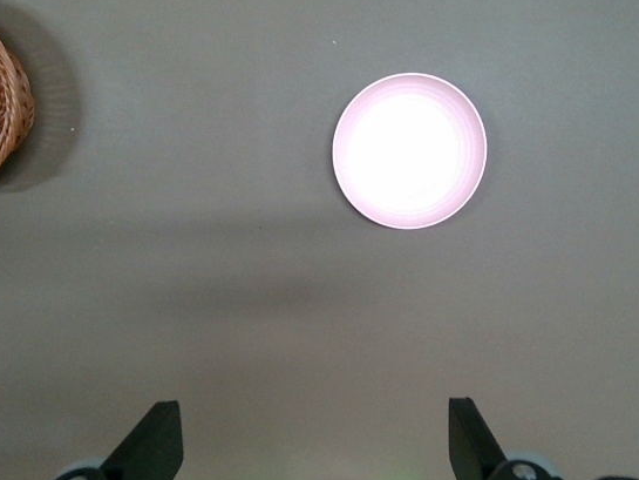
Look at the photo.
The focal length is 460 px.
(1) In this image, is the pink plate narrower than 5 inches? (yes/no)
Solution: no
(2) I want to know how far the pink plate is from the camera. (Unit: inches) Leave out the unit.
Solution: 23
